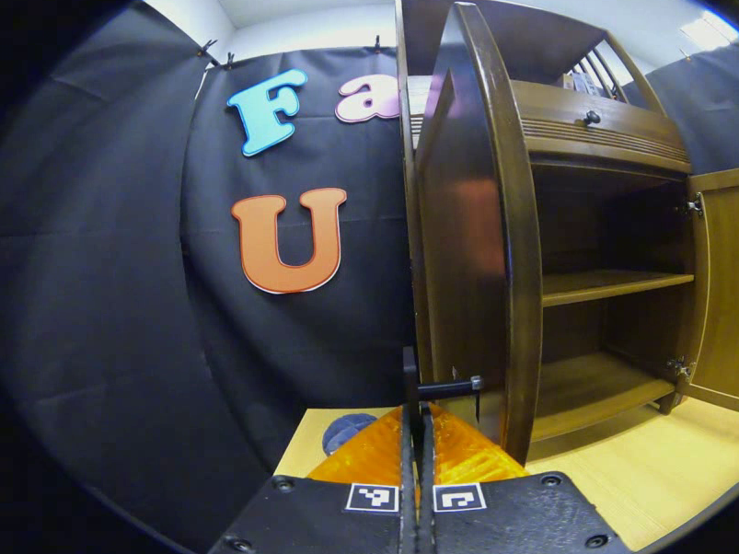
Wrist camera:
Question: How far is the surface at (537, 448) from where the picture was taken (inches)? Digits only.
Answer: 16.0

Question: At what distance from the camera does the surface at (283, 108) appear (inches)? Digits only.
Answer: 28.9

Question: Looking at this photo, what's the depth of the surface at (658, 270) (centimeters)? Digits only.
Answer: 39.7

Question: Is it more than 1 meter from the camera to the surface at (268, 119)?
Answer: No.

